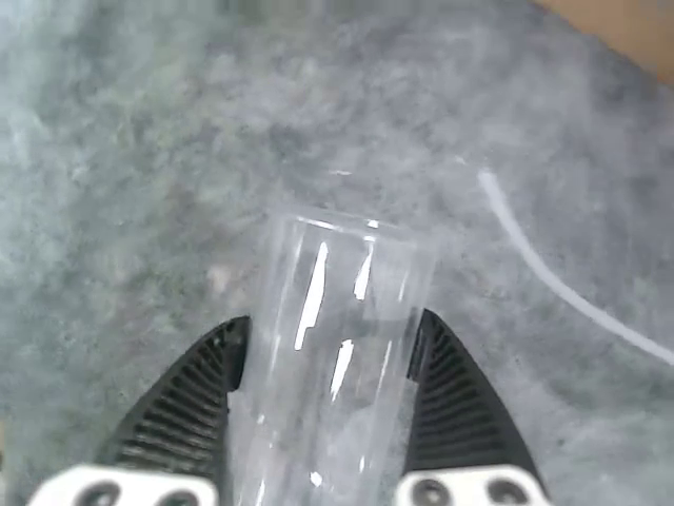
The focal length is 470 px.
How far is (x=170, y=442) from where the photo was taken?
0.292 feet

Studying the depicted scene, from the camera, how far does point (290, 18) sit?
0.567 ft

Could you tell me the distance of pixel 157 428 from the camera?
91 millimetres

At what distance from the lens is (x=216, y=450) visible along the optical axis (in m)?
0.089

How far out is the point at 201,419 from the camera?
95 mm

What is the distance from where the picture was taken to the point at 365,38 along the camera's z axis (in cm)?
17.2

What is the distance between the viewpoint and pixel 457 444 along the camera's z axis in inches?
3.60

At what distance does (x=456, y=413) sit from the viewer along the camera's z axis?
0.099 metres

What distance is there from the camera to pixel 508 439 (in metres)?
0.091
